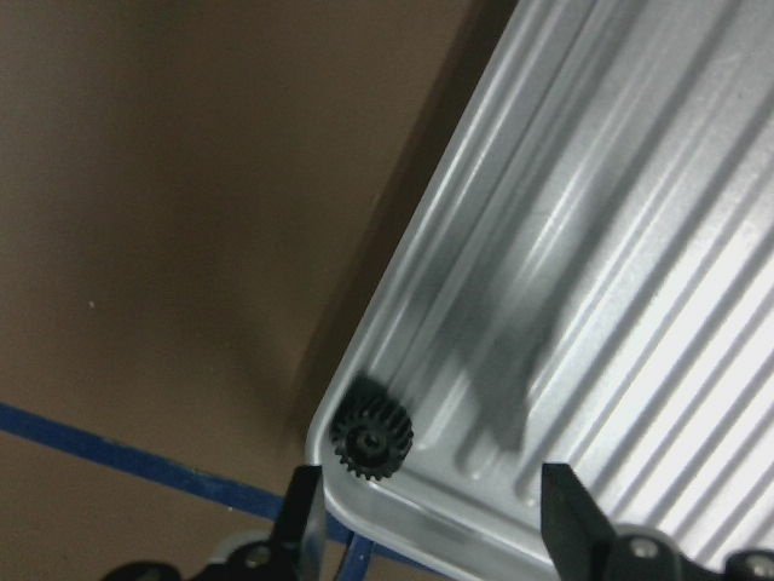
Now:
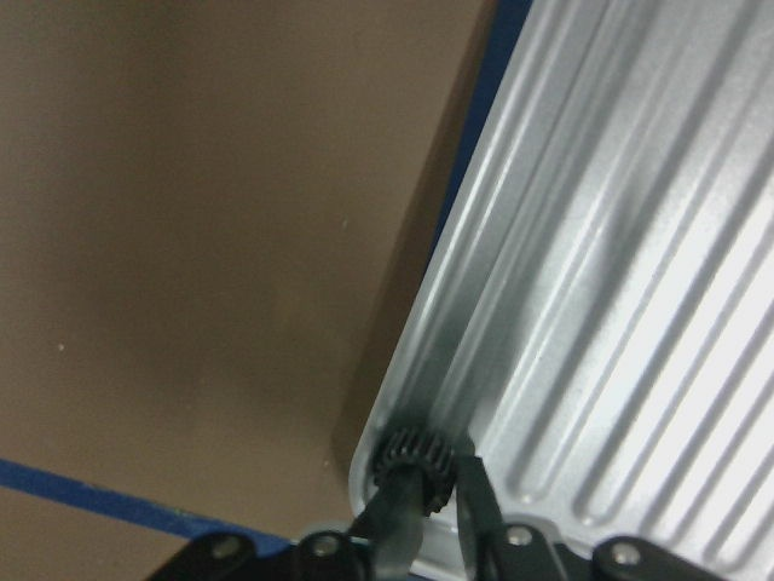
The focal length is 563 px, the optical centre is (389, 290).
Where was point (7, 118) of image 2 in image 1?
[50, 79]
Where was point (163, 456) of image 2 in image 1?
[183, 416]
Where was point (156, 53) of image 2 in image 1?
[199, 23]
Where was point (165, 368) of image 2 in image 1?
[189, 330]
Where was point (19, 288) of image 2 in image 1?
[52, 246]
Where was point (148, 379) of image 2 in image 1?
[172, 340]
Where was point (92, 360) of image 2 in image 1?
[119, 319]
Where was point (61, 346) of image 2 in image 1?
[91, 303]
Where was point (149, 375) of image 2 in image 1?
[173, 336]
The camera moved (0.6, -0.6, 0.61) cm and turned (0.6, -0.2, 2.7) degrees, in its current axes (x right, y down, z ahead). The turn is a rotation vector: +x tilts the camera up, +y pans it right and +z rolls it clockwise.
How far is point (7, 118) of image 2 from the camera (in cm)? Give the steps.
Match in image 1: (50, 79)
Lens distortion: small
Without the rotation = (50, 79) rotated by (-0.6, 0.2, -2.7) degrees = (45, 102)
Disparity in x = 45 − 7 = 38 px
Pixels from centre = 45 − 389 = -344 px
Depth = (focal length × move right − pixels from centre × move ahead) ÷ disparity = (563 × 0.6 − (-344) × 0.61) ÷ 38 = (337.8 − (-209.84)) ÷ 38 = 547.64 ÷ 38 = 14.4 cm
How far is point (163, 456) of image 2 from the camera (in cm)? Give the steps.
Match in image 1: (183, 416)
Lens distortion: small
Without the rotation = (183, 416) rotated by (-0.6, 0.2, -2.7) degrees = (191, 432)
Disparity in x = 191 − 163 = 28 px
Pixels from centre = 191 − 389 = -198 px
Depth = (focal length × move right − pixels from centre × move ahead) ÷ disparity = (563 × 0.6 − (-198) × 0.61) ÷ 28 = (337.8 − (-120.78)) ÷ 28 = 458.58 ÷ 28 = 16.4 cm
